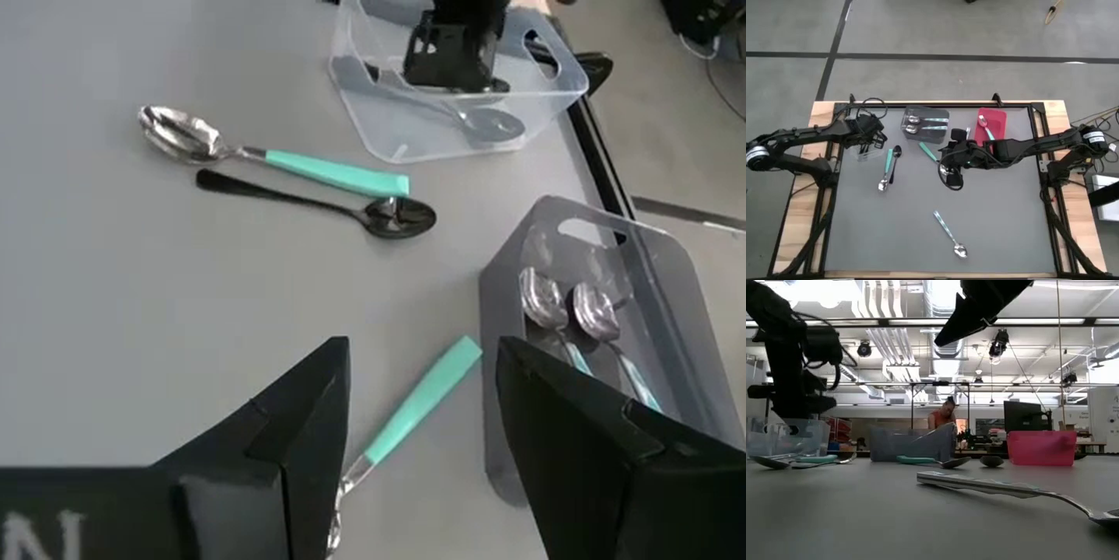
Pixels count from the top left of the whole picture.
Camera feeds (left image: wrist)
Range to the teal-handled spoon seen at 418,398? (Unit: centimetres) 31.1 cm
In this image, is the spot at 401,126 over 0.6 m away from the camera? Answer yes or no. No
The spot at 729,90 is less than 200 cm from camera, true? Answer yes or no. No
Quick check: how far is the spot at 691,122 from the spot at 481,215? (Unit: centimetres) 267.9 cm
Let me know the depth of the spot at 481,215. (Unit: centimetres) 42.2 cm
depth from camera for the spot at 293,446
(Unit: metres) 0.062 m
